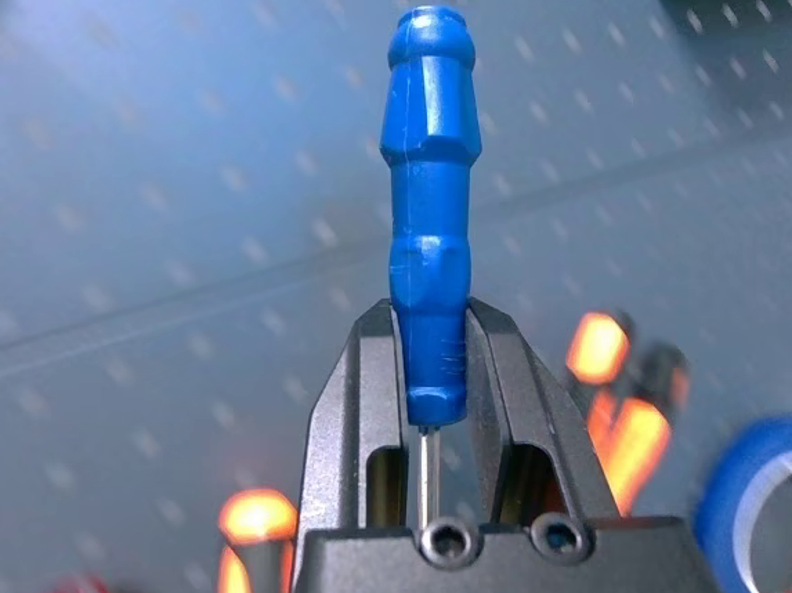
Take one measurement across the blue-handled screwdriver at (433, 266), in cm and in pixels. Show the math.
Real size ≈ 1.8 cm
Edge pixels: (390, 266), (470, 266)
Size in the image = 470 - 390 = 80 px
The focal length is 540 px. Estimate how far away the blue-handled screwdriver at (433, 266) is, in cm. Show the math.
Depth = focal length × real size / size in the image = 540 × 1.8 / 80 = 12.2 cm
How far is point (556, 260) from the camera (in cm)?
23.2
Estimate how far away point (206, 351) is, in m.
0.17
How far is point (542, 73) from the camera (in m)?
0.22
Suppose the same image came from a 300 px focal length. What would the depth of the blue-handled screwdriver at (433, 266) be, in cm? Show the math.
Depth = focal length × real size / size in the image = 300 × 1.8 / 80 = 6.8 cm
